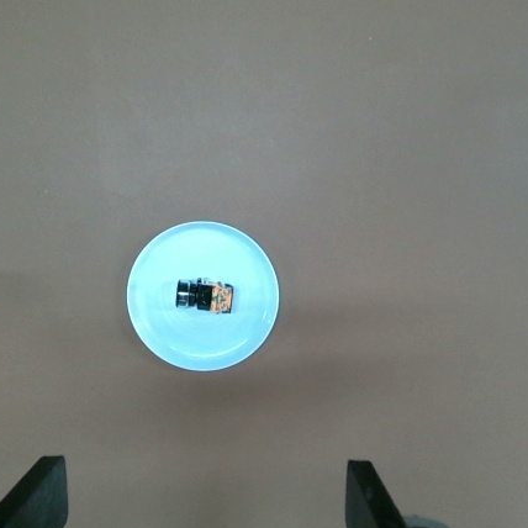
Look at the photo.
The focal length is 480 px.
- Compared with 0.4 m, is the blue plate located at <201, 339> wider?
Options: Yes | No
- No
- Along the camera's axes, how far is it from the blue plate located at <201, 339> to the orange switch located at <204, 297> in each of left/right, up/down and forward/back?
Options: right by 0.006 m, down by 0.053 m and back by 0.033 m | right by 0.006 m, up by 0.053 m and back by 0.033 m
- right by 0.006 m, up by 0.053 m and back by 0.033 m
